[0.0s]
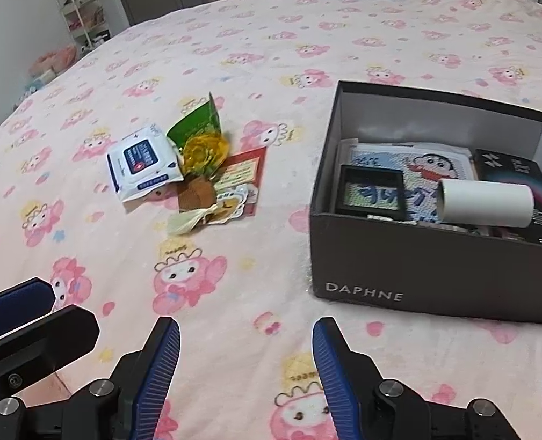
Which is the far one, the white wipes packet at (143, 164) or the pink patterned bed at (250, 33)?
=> the pink patterned bed
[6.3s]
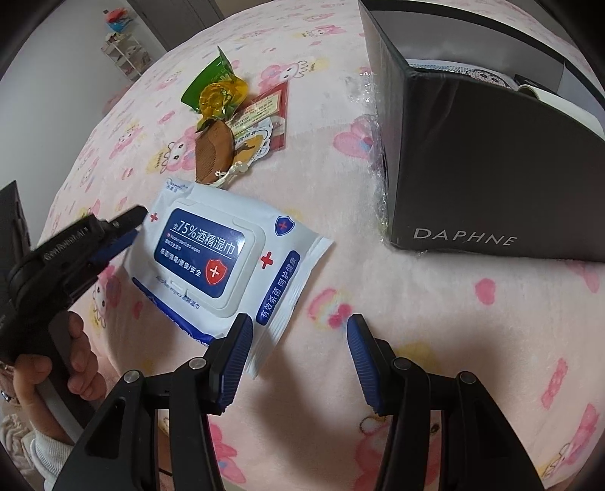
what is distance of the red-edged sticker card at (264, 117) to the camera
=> approx. 8.0 inches
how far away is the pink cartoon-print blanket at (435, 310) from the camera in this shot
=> approx. 4.5 inches
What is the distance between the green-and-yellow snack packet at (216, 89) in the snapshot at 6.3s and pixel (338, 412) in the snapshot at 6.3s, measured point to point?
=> approx. 13.3 inches
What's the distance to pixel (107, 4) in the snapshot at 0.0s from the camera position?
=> approx. 88.6 inches
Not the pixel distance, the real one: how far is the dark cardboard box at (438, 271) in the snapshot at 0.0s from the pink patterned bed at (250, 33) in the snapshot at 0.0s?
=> approx. 34.3 inches
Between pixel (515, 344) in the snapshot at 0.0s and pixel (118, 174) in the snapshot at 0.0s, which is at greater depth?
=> pixel (118, 174) in the snapshot at 0.0s
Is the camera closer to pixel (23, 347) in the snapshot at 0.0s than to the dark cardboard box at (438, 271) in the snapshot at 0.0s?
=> yes
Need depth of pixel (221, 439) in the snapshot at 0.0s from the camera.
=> approx. 8.8 inches
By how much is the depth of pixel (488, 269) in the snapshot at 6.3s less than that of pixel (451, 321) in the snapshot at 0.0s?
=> 6.2 inches
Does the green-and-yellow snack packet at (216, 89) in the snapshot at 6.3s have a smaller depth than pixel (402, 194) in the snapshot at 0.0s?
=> yes
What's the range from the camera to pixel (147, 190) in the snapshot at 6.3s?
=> approx. 9.0 inches
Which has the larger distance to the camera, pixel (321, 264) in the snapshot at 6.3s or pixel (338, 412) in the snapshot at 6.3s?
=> pixel (321, 264) in the snapshot at 6.3s
